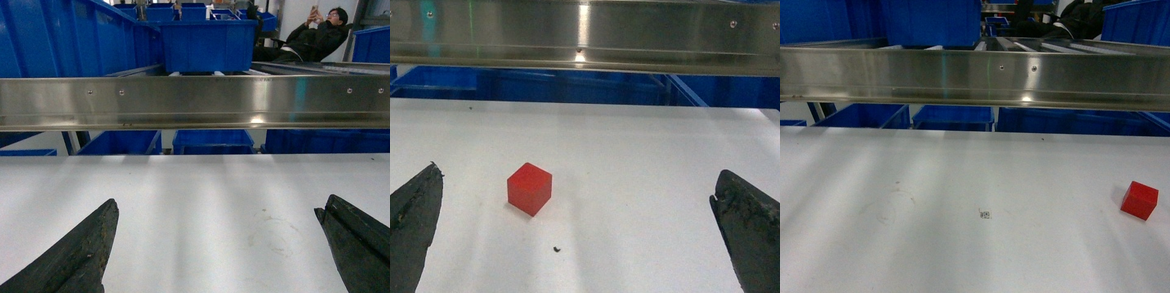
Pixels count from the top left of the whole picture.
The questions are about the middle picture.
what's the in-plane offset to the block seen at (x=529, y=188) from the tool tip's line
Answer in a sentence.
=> To point right at the block seen at (x=529, y=188), I need to shift 3.2 centimeters to the left and 17.2 centimeters down.
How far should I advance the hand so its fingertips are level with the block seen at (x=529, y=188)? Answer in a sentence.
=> The block seen at (x=529, y=188) lies ahead of the gripper tips, along the gripper axis, by 16.9 centimeters.
